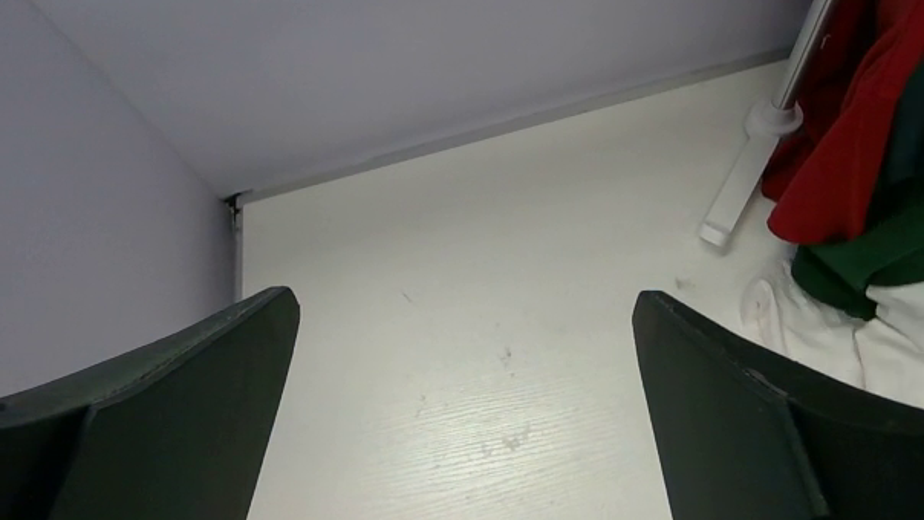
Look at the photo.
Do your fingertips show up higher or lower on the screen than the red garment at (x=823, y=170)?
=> lower
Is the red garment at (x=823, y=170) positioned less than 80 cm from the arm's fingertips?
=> yes
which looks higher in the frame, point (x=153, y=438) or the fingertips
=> the fingertips
